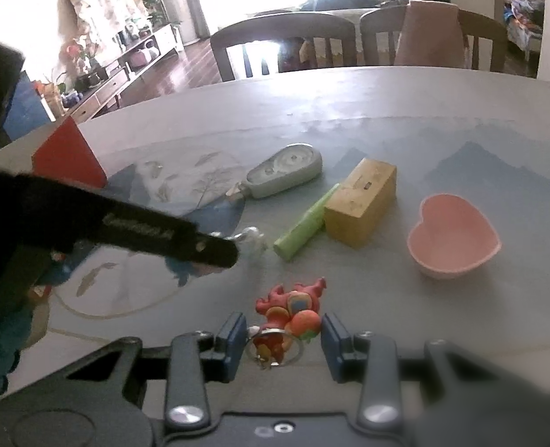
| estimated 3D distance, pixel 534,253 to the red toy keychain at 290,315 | 21.3 cm |
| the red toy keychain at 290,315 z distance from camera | 13.5 cm |
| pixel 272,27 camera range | 84.1 cm |
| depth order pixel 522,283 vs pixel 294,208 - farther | pixel 294,208 |
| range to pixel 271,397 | 18.2 cm |
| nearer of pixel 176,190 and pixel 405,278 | pixel 405,278 |
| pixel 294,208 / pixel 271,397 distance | 16.2 cm |
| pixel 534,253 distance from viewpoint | 20.3 cm |
